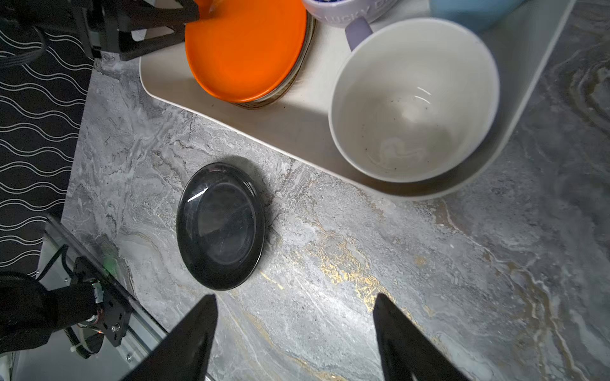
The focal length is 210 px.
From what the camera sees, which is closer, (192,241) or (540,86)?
(540,86)

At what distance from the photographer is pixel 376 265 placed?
0.20m

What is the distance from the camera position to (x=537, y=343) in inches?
6.06

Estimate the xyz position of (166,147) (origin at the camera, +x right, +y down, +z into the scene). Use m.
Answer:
(-0.213, -0.058, 0.354)

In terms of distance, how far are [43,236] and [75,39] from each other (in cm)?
46.4

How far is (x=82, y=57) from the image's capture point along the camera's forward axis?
51.5 cm

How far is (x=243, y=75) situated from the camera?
259 mm

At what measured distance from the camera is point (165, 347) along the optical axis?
65mm

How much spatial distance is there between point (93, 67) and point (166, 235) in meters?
0.44

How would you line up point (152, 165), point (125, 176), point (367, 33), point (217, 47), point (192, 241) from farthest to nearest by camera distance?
point (125, 176), point (152, 165), point (192, 241), point (217, 47), point (367, 33)

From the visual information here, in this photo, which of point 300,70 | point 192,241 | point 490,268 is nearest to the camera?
point 490,268

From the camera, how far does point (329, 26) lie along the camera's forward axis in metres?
0.24

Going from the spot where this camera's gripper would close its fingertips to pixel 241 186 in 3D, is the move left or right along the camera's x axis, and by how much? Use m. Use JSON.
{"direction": "left", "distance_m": 0.066}

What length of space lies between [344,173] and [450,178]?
0.06 meters

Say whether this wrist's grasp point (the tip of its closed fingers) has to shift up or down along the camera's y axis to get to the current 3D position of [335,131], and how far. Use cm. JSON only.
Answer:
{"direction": "up", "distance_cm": 8.4}

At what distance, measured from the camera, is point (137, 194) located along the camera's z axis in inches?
14.98

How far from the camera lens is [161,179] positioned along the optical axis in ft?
1.16

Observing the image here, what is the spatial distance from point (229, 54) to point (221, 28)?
0.03 m

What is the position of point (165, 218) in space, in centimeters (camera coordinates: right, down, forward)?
(-20.8, 5.0, 34.3)

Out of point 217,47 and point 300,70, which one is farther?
point 217,47

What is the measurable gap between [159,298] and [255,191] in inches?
9.61

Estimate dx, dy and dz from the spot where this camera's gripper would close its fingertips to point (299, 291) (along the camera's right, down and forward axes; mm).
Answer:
(6, 60, 143)

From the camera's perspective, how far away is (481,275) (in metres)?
0.17

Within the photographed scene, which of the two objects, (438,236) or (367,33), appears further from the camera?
(438,236)

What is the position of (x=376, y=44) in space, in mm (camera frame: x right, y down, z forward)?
(51, -82, 132)

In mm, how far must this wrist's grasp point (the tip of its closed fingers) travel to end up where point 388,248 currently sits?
139

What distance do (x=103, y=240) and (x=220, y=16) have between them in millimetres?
444
